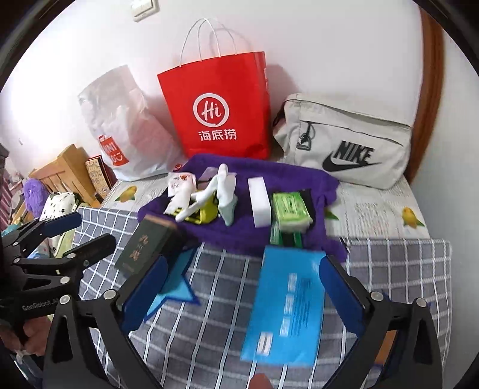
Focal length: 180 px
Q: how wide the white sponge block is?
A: about 3.1 centimeters
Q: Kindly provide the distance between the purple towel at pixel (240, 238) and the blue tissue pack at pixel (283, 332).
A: about 15.7 centimeters
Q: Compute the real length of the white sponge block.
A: about 9.4 centimeters
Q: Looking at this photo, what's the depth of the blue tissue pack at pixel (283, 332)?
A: about 16.7 centimeters
